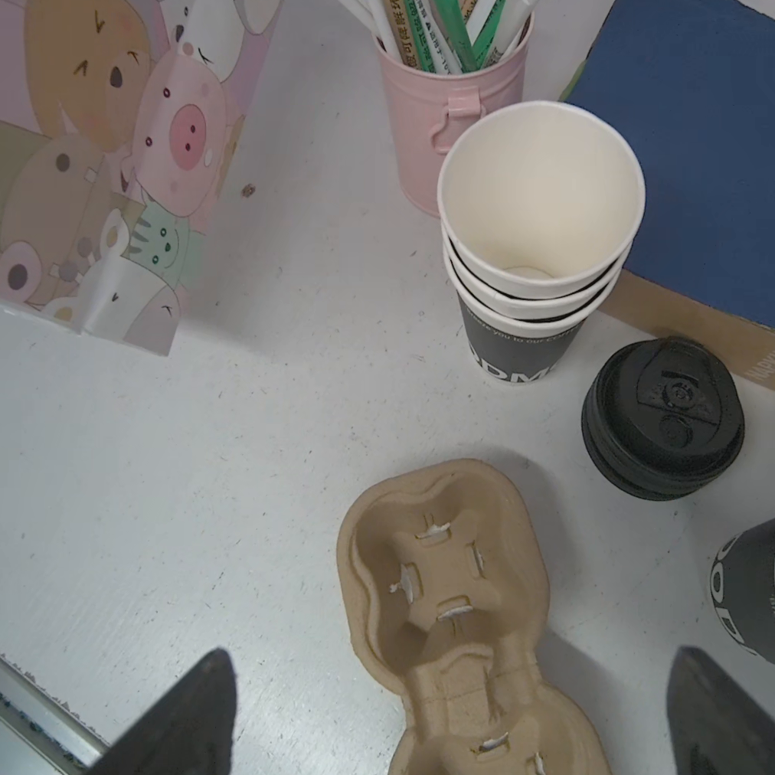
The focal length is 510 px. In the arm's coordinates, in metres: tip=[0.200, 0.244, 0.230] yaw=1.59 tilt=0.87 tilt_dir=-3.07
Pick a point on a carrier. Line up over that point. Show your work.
Carrier: pixel (448, 609)
Spot straight below the gripper: (446, 640)
Error right in the image ≈ 0.001 m
Error up in the image ≈ 0.014 m
Image right, in the arm's axes = (cos(yaw), sin(yaw)) = (cos(1.59), sin(1.59)) = (-0.019, 1.000)
Image up, in the arm's axes = (-sin(yaw), cos(yaw)) = (-1.000, -0.019)
Move = error right * image right + error up * image up = 0.001 * (-0.019, 1.000) + 0.014 * (-1.000, -0.019) = (-0.014, 0.001) m
Goal = tip + move = (0.200, 0.244) + (-0.014, 0.001) = (0.186, 0.245) m
Distance to move = sqrt((-0.014)^2 + 0.001^2) = 0.014 m
Already lined up (within 0.02 m)? 0.014 < 0.02, so yes
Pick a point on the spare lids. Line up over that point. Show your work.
Spare lids: pixel (660, 420)
Spot straight below the gripper: (446, 640)
Error right in the image ≈ 0.120 m
Error up in the image ≈ 0.106 m
Image right, in the arm's axes = (cos(yaw), sin(yaw)) = (cos(1.59), sin(1.59)) = (-0.019, 1.000)
Image up, in the arm's axes = (-sin(yaw), cos(yaw)) = (-1.000, -0.019)
Move = error right * image right + error up * image up = 0.120 * (-0.019, 1.000) + 0.106 * (-1.000, -0.019) = (-0.108, 0.118) m
Goal = tip + move = (0.200, 0.244) + (-0.108, 0.118) = (0.092, 0.362) m
Distance to move = sqrt((-0.108)^2 + 0.118^2) = 0.160 m
Already lined up (within 0.02 m)? 0.160 >= 0.02, so no
